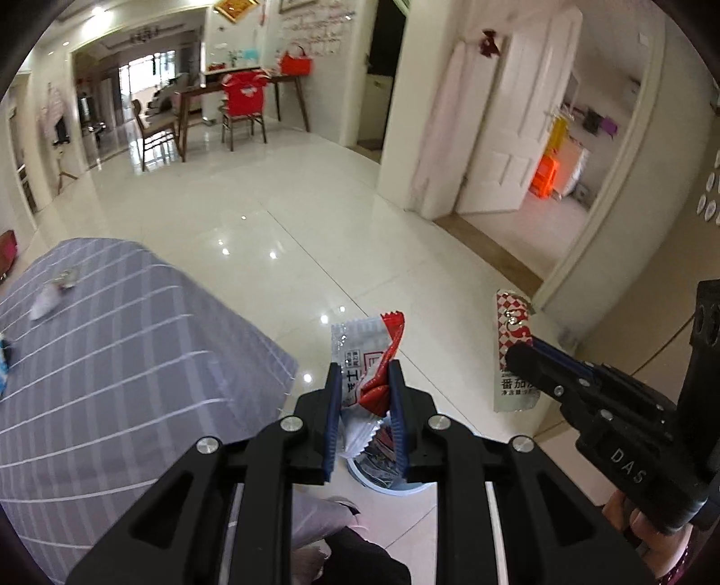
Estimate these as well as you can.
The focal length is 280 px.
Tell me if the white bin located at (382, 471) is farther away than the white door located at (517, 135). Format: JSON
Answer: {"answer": false}
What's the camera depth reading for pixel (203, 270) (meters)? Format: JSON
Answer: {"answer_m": 1.14}
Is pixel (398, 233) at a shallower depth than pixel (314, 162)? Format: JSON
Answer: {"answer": true}
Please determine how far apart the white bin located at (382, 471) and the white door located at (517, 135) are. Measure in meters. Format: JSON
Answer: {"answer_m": 1.99}
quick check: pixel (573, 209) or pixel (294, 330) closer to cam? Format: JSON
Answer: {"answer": "pixel (294, 330)"}
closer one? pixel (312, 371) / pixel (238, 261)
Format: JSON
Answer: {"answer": "pixel (312, 371)"}
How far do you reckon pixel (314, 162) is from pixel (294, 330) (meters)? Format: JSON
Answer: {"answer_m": 1.67}
